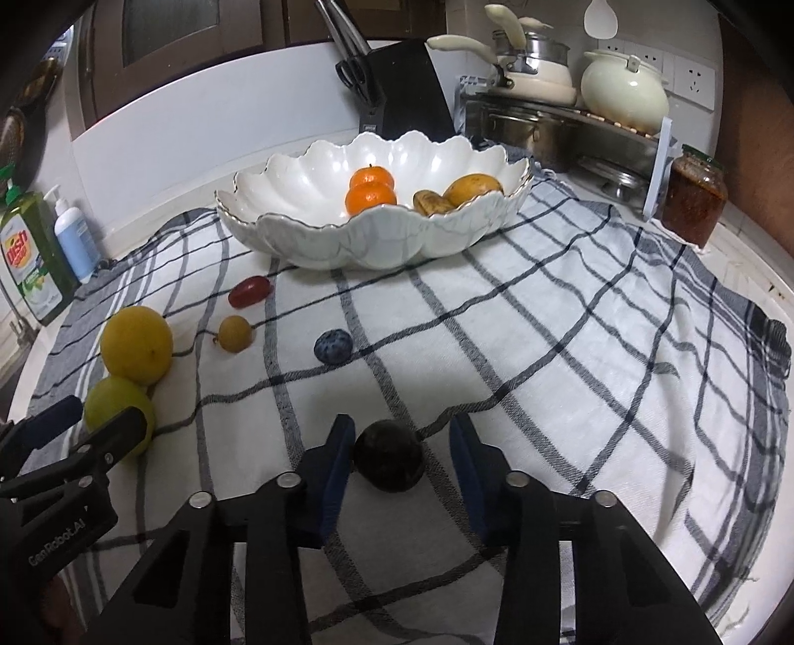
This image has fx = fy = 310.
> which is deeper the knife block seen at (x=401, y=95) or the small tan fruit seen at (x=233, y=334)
The knife block.
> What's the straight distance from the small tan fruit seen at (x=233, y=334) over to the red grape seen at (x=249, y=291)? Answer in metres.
0.05 metres.
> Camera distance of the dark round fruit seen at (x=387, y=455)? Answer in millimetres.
110 millimetres.
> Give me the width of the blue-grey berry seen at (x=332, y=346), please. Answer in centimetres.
2 centimetres.
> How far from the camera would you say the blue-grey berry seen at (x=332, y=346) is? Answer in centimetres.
16 centimetres.
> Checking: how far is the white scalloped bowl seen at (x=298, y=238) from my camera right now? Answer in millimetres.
159 millimetres.
